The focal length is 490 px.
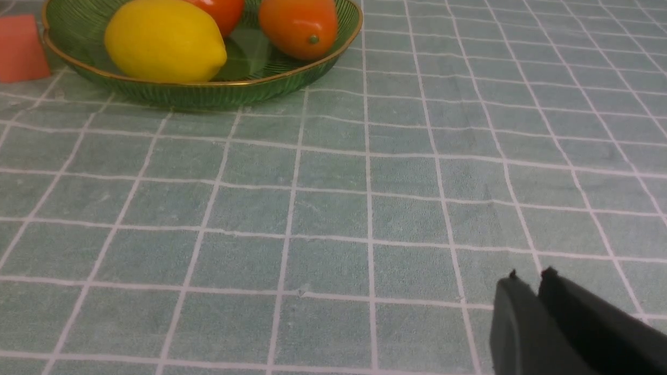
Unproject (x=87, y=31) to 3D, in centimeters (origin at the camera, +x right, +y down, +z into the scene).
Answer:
(-20.2, -12.8, 41.0)

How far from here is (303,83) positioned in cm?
37.0

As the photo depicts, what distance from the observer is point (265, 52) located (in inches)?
17.51

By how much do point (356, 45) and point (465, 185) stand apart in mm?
206

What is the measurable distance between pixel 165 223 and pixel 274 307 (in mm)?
86

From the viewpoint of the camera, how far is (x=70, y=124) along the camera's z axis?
342 millimetres

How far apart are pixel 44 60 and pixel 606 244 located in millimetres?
416

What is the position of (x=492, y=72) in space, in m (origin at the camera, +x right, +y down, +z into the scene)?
(0.143, -0.104, 0.442)

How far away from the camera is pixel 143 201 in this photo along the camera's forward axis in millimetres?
296

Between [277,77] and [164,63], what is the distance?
0.080 meters

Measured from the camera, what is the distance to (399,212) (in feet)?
0.990

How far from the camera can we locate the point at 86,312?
23.8 cm

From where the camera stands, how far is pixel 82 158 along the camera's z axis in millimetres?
322

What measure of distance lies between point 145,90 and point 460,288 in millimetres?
245

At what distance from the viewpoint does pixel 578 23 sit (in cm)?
53.3

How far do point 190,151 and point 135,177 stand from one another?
39mm

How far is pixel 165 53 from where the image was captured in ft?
1.132

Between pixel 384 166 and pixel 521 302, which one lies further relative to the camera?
pixel 384 166

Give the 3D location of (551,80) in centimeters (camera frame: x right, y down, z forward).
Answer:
(19.4, -9.6, 43.7)

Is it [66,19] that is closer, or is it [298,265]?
[298,265]

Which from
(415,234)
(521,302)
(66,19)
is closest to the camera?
(521,302)

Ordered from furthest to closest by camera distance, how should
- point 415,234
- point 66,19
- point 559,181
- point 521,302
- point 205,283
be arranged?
1. point 66,19
2. point 559,181
3. point 415,234
4. point 205,283
5. point 521,302

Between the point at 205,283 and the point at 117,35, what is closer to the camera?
the point at 205,283
